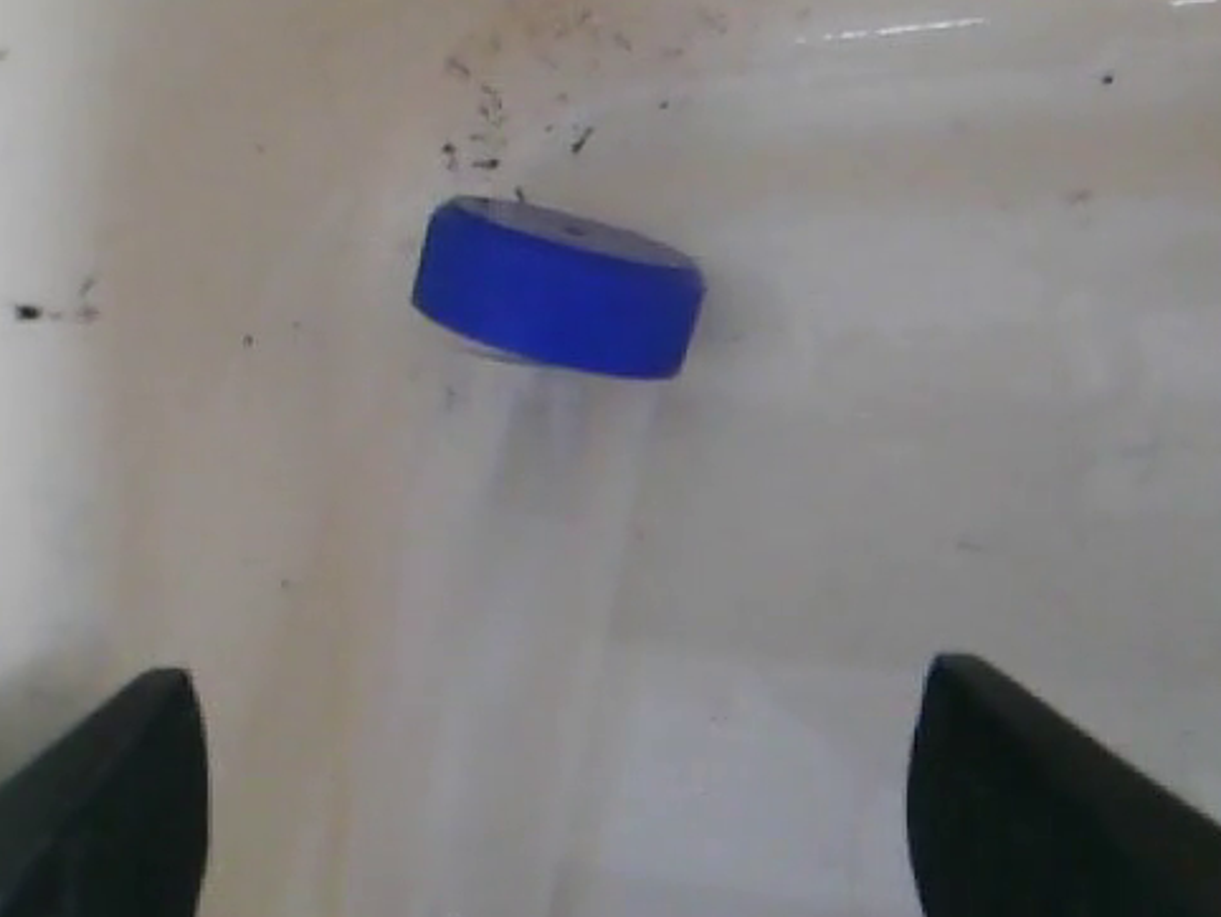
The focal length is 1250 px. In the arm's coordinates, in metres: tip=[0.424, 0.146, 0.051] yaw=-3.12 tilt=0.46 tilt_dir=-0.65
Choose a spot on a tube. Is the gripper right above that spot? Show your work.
Tube: pixel (515, 702)
Going straight down, the gripper lands at: (695, 623)
Gap right in the image: about -0.025 m
Gap up in the image: about -0.013 m
Image right, in the arm's axes = (cos(yaw), sin(yaw)) = (cos(-3.12), sin(-3.12)) = (-1.000, -0.022)
Image up, in the arm's axes = (-sin(yaw), cos(yaw)) = (0.022, -1.000)
Move = gap right * image right + gap up * image up = -0.025 * (-1.000, -0.022) + (-0.013) * (0.022, -1.000) = (0.025, 0.014) m
Target = tip + move = (0.424, 0.146) + (0.025, 0.014) = (0.449, 0.160) m
Distance to move = sqrt(0.025^2 + 0.014^2) = 0.029 m
Lined up (within 0.02 m)? 0.029 >= 0.02, so no
